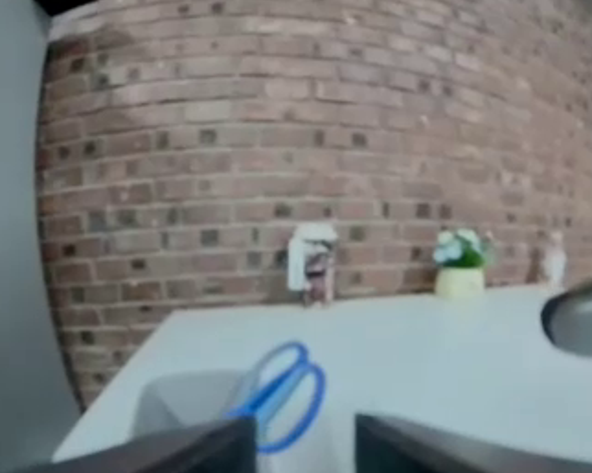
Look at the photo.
The box located at <179, 403> sits 17.6 centimeters from the camera.
From the look of it, point <324, 438> is 21.6 centimeters from the camera.
From the look of it, point <78, 137> is 57.3 centimeters from the camera.
Point <344, 54> is at a depth of 65.8 centimeters.
The depth offset of point <267, 65> relative to point <523, 411> is 41.9 centimeters.
The distance from the camera to point <420, 251> is 71.5 centimeters.
Along the camera's viewing axis, point <445, 153> is 71.4 centimeters out.
